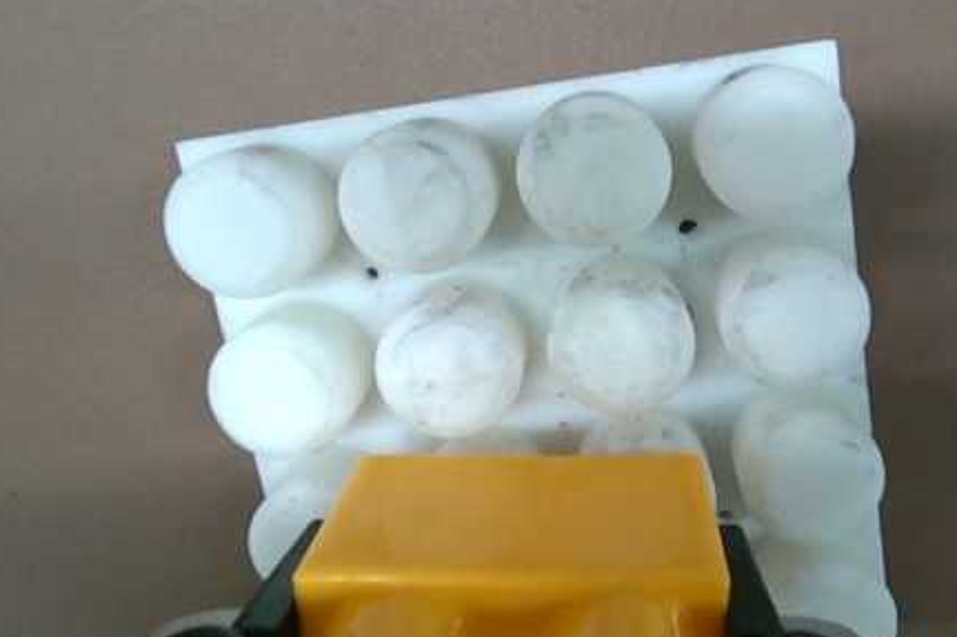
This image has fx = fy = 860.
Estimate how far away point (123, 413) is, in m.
0.187
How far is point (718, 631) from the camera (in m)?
0.119
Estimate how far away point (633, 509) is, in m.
0.135
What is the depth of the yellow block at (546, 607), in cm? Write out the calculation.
Actual size: about 6.0 cm
Opposite edges: (298, 607), (724, 607)
Apparent size = 724 - 298 = 426 px
Depth = focal length * actual size / apparent size = 860 * 6.0 / 426 = 12.1 cm
